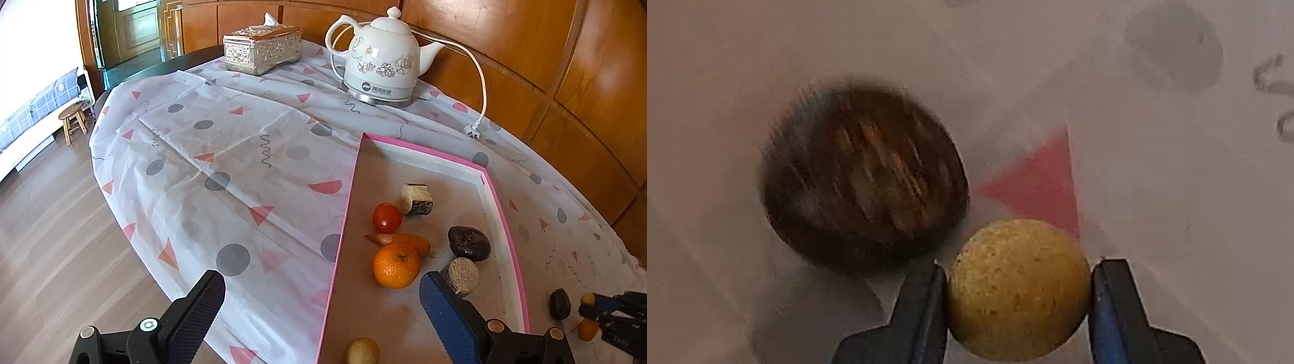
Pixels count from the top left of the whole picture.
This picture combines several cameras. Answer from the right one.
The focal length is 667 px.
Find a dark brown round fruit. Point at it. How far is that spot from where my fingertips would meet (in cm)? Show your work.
Where the fingertips would meet: pixel (1020, 284), depth ≈ 12.9 cm
Dark brown round fruit: pixel (864, 177), depth ≈ 13.6 cm
Ahead = object depth - fingertip depth = 13.6 - 12.9 = 0.7 cm
Right of the fingertips ≈ -3.3 cm
Down from the fingertips ≈ -2.0 cm
Distance = √(ahead² + right² + down²) = √(0.7² + (-3.3)² + (-2.0)²) = 3.9 cm
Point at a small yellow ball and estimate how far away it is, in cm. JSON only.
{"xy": [1021, 291], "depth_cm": 10.9}
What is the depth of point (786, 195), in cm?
13.6
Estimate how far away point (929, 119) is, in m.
0.149
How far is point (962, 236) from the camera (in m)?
0.156
